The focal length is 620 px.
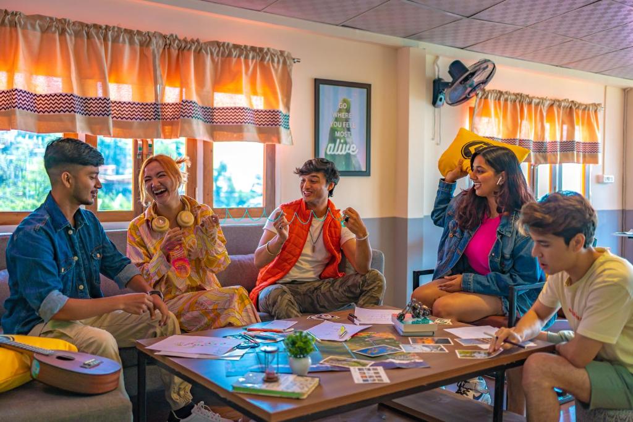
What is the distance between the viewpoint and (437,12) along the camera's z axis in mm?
4410

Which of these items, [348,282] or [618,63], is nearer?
[348,282]

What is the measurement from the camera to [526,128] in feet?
19.6

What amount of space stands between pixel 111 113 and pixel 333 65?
1.86 meters

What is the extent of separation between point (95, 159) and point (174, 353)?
939 millimetres

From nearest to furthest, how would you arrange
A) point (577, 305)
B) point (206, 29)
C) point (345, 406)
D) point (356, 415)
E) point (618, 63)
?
point (345, 406), point (577, 305), point (356, 415), point (206, 29), point (618, 63)

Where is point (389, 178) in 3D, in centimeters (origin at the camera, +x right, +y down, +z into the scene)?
(62, -28, 527)

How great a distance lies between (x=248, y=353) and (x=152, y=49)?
248 centimetres

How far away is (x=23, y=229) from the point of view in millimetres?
2318

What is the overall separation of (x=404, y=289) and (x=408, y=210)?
0.67m

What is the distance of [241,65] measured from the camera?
14.0 feet

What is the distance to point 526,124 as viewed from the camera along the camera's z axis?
5.98m

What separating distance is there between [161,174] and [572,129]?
4751 mm

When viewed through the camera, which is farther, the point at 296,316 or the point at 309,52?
the point at 309,52

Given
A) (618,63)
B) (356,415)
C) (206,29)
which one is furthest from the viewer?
(618,63)

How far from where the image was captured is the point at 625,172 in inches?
279

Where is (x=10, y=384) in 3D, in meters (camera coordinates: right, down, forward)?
(-0.95, 0.54, 1.92)

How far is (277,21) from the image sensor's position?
449cm

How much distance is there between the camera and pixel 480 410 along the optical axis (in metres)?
2.52

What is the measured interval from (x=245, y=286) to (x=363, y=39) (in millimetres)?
2293

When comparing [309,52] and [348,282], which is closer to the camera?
[348,282]

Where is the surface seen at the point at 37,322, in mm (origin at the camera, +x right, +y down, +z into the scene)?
(-1067, 428, 2367)

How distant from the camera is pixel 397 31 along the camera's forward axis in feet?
16.2
